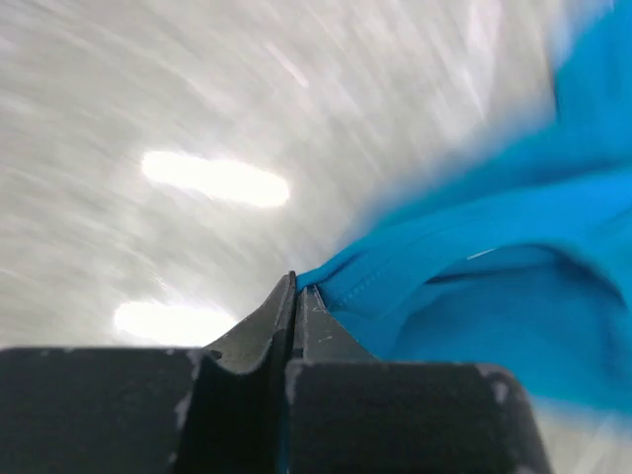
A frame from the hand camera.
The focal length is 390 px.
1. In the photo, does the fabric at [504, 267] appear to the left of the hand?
No.
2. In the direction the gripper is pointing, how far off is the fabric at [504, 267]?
3.5 in.
